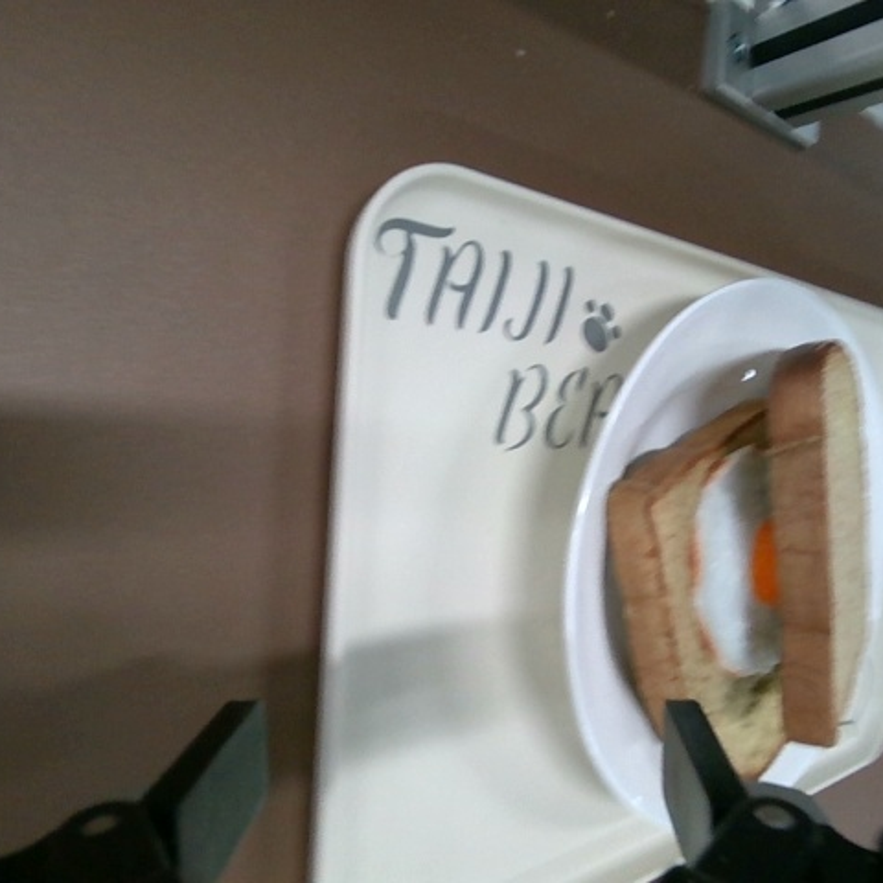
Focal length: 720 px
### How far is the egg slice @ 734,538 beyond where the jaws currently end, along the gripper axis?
106 millimeters

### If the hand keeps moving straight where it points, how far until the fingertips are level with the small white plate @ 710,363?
126 millimeters

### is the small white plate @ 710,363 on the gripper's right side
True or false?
true

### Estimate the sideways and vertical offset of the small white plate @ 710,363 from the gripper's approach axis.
right: 90 millimeters, up: 86 millimeters

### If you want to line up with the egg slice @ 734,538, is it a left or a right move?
right

